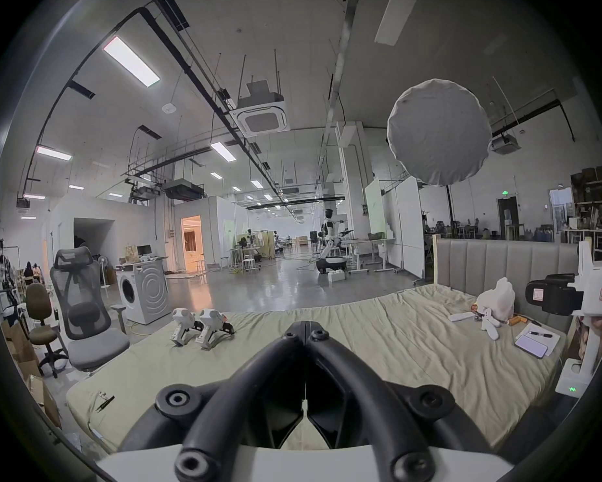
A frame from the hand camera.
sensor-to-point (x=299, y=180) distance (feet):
27.3
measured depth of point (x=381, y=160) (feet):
22.1
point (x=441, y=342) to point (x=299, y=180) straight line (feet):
27.7
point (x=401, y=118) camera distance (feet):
3.2
